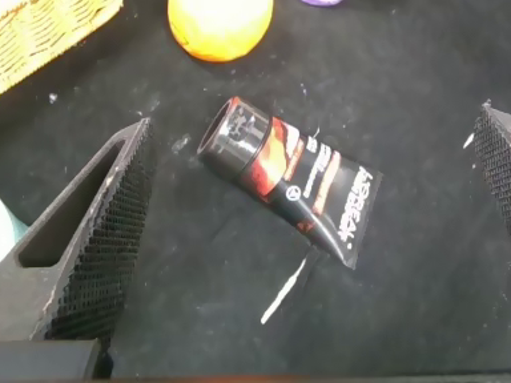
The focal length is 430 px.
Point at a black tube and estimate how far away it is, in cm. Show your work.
Pixel: (313, 185)
Opposite edges: (274, 210), (313, 137)
Apparent size = sqrt((313 - 274)**2 + (210 - 137)**2) = 83 px
Physical size ~ 5.4 cm
Distance from the camera = focal length * physical size / apparent size = 430 * 5.4 / 83 = 28.0 cm
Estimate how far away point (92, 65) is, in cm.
30.0
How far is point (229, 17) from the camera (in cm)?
27.9
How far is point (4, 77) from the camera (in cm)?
27.0
